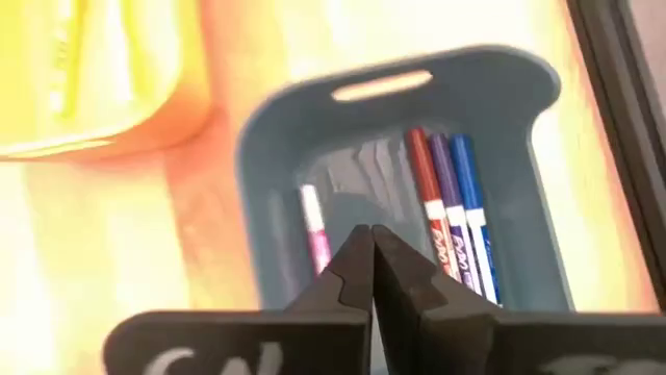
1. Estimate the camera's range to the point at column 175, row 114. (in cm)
15.6 cm.
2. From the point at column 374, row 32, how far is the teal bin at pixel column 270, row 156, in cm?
12.5 cm.
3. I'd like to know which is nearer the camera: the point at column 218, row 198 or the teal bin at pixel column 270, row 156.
The teal bin at pixel column 270, row 156.
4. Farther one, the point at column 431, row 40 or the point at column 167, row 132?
The point at column 431, row 40.
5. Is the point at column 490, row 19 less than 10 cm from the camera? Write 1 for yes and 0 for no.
0
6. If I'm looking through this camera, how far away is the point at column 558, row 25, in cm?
22.2 cm.
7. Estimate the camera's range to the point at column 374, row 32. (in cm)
22.9 cm.
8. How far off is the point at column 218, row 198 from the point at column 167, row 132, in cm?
5.4 cm.
